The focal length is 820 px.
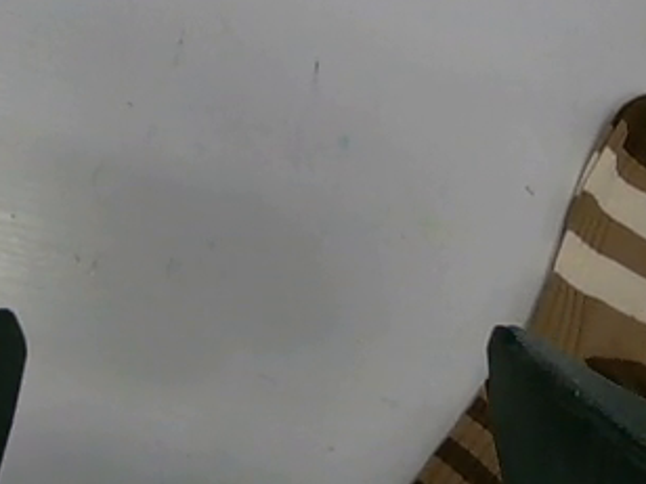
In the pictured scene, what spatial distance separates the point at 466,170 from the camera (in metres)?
0.408

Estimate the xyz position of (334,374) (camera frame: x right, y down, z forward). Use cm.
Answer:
(0.5, 5.9, 36.8)

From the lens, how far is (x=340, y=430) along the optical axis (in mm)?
366

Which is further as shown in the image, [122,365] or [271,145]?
[271,145]

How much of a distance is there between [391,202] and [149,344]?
0.431ft

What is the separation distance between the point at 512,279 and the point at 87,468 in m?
0.220

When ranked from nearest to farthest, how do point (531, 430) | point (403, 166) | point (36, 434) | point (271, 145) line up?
point (531, 430)
point (36, 434)
point (271, 145)
point (403, 166)

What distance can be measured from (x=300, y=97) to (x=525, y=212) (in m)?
0.130

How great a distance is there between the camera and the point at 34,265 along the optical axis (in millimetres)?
323

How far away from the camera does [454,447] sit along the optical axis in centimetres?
38.3

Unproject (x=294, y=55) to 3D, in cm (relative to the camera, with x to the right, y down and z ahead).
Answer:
(-1.3, -8.6, 37.9)

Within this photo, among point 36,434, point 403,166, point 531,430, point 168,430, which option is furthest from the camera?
point 403,166

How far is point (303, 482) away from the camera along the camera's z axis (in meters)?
0.356

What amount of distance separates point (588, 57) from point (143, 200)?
0.256 m

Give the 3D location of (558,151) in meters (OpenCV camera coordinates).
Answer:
(0.122, -0.047, 0.432)

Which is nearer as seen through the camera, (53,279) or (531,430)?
(531,430)

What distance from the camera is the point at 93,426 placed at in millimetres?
324

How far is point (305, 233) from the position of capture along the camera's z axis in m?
0.370

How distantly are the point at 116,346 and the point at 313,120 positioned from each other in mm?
136

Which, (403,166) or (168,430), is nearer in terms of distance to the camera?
(168,430)

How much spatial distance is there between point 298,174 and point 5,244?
0.130m

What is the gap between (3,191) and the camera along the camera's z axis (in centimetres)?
32.1

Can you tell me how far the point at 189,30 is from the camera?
36.1cm
